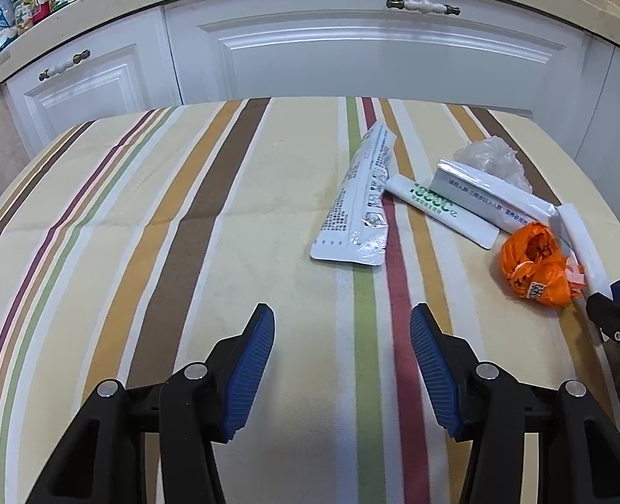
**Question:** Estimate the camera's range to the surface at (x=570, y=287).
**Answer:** 0.132 metres

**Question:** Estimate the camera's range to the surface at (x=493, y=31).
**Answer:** 0.363 metres

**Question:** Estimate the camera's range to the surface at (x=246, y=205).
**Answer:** 0.229 metres

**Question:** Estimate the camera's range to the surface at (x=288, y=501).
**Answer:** 0.106 metres

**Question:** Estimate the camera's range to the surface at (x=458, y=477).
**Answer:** 0.103 metres

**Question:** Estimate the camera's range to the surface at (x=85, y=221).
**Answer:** 0.235 metres

